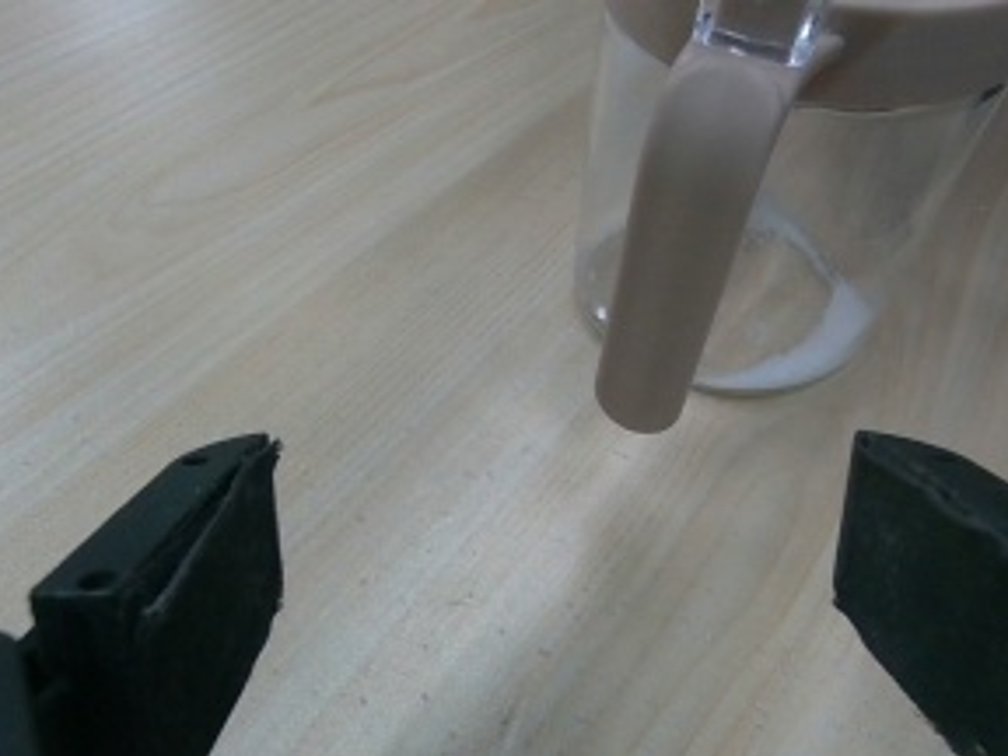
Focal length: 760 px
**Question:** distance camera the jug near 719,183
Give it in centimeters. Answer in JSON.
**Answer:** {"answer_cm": 11}

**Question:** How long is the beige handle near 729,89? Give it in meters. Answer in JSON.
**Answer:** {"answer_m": 0.07}

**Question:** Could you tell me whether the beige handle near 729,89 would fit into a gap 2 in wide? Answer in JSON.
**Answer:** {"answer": true}

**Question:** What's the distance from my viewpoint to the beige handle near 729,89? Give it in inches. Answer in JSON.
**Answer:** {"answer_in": 4}

